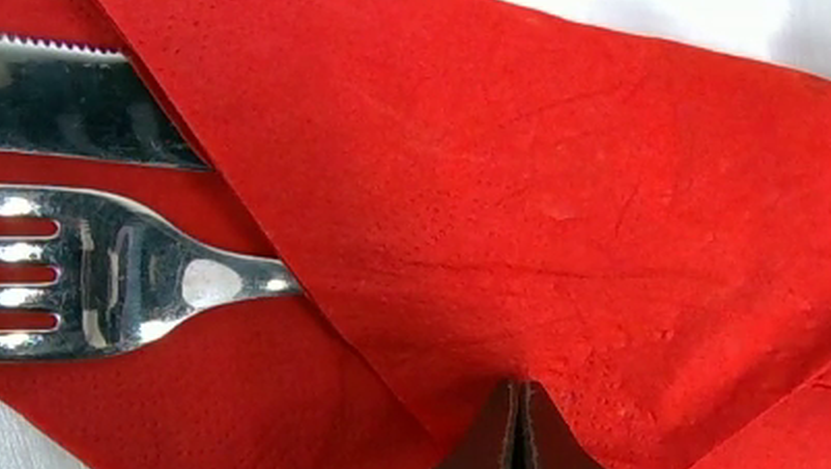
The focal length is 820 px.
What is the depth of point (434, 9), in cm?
14.1
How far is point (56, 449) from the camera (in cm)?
12.8
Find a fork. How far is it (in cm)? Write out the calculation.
Location: (131, 279)
Edge pixels: (83, 189), (83, 357)
Apparent size = 357 - 189 = 168 px
Actual size ≈ 2.6 cm
Distance from the camera = focal length · actual size / apparent size = 820 · 2.6 / 168 = 12.7 cm
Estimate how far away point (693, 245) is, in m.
0.16
